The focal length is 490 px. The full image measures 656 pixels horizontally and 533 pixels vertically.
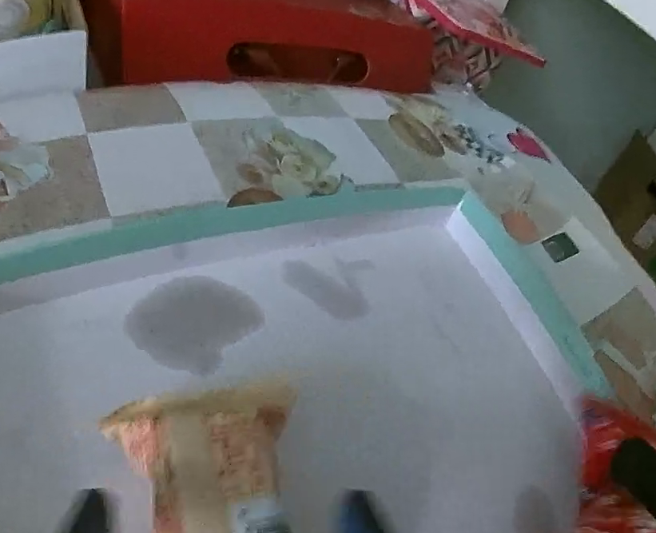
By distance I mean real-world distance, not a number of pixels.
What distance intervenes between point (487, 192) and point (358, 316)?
18.0 cm

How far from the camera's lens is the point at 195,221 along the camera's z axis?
203 mm

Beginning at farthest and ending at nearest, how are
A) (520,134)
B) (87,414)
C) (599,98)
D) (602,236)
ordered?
(599,98), (520,134), (602,236), (87,414)

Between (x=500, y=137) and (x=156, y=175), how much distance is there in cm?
32.2

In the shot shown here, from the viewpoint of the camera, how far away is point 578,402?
0.238 metres

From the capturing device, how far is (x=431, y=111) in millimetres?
412

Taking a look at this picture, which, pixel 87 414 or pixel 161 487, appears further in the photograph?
pixel 87 414

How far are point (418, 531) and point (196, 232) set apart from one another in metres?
0.154

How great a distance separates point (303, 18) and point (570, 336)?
347 millimetres

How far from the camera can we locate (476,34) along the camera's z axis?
0.505 m

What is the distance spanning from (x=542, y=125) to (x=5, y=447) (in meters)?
1.303

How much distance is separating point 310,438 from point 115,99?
0.236 m

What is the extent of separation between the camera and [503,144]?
424 mm

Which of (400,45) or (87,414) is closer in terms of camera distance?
(87,414)

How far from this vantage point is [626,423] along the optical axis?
173mm

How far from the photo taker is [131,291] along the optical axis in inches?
7.75

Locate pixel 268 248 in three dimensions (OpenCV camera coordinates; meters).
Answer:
(-0.028, -0.008, 0.235)

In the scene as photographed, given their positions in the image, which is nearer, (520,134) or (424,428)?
(424,428)

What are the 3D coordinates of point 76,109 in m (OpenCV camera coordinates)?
(-0.145, -0.104, 0.263)

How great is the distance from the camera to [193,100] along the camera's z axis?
302 mm

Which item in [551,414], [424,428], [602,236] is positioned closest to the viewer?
[424,428]

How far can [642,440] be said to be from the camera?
0.159 meters

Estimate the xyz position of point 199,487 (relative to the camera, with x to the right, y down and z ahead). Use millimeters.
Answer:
(-33, 58, 117)
